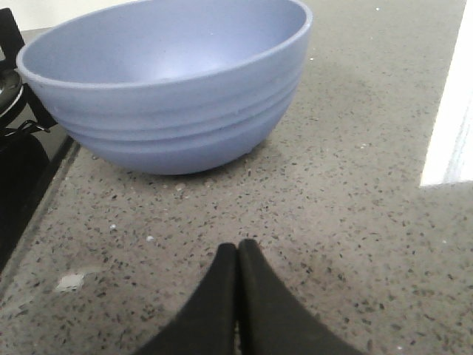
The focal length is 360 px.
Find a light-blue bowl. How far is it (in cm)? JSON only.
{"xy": [174, 82], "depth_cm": 13.2}
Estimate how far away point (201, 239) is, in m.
0.170
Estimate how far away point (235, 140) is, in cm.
17.1
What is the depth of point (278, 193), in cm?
19.1
